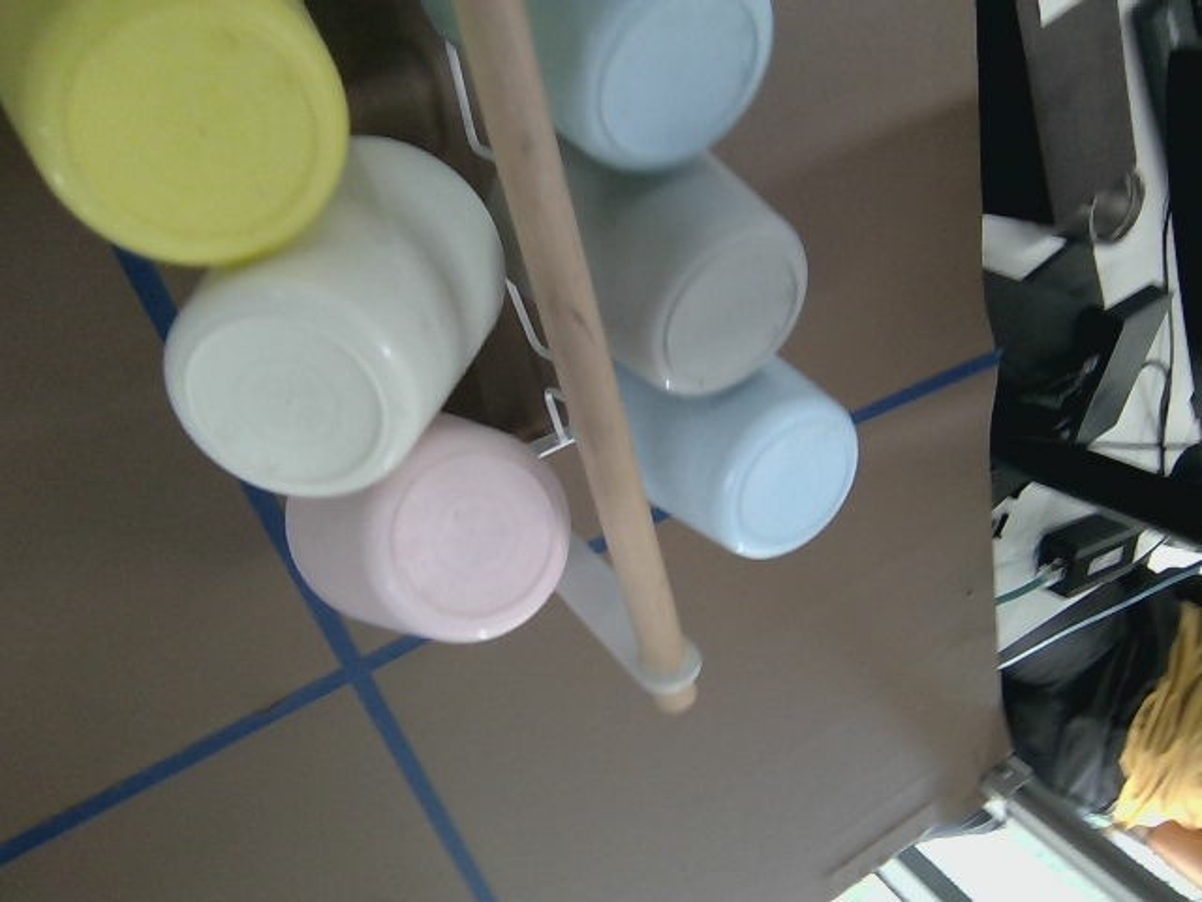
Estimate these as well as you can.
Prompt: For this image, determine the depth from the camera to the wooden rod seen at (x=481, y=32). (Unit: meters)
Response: 0.166

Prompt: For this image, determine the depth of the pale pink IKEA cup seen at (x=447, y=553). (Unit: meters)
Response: 0.222

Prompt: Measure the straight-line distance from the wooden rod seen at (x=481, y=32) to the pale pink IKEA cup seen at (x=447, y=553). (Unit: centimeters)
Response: 12.1

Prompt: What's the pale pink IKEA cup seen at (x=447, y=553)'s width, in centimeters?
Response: 5.2

